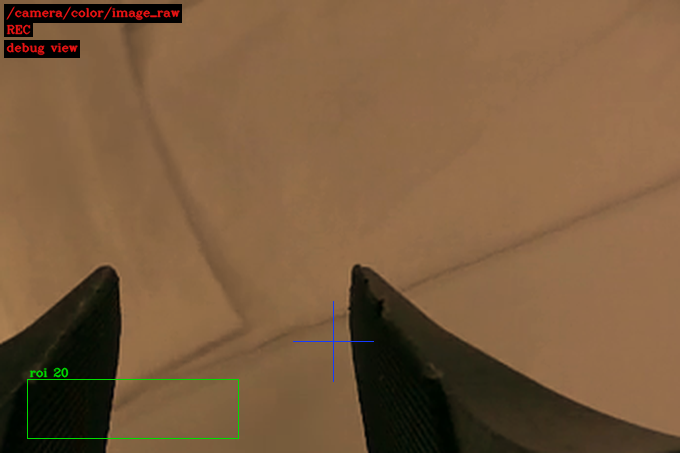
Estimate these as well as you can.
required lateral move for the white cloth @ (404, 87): Right.
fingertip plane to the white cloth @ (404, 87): 12.3 cm.
